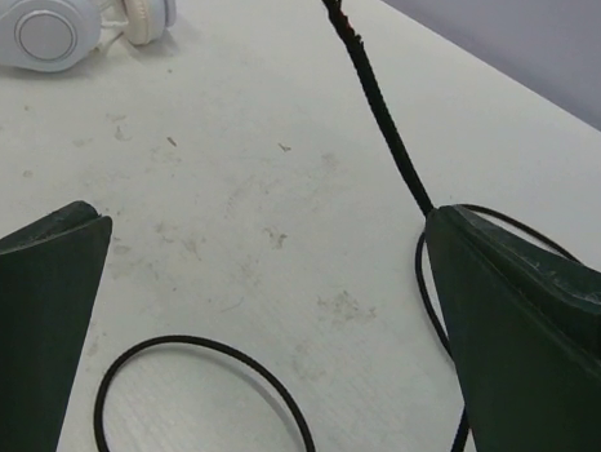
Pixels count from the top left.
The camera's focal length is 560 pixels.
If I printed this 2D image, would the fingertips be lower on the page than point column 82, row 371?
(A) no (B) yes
A
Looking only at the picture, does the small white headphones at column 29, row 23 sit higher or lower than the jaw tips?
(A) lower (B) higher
B
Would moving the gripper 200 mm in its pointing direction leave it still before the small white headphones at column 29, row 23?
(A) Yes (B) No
A
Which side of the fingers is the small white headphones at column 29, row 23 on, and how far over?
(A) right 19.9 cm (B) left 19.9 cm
B
